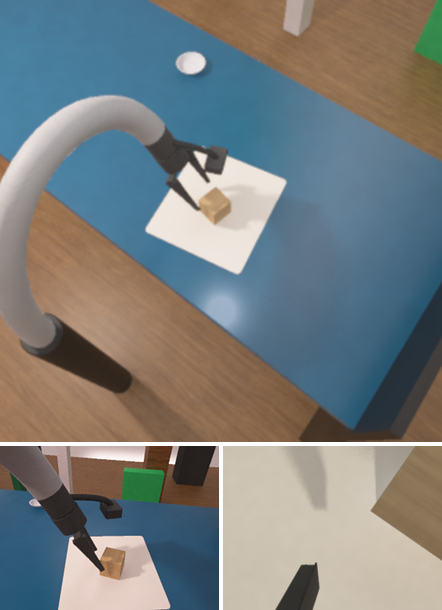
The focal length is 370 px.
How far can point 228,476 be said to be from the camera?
16.4 centimetres

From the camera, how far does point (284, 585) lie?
0.540 ft

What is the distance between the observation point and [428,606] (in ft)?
0.512

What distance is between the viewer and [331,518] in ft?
0.521

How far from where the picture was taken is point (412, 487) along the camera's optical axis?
0.327 ft

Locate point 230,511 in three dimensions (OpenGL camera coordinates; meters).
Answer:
(-0.043, 0.007, -0.165)

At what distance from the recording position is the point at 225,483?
0.539 ft

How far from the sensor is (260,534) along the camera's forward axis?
16.4 cm

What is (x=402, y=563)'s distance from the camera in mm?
156

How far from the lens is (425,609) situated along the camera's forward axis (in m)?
0.156
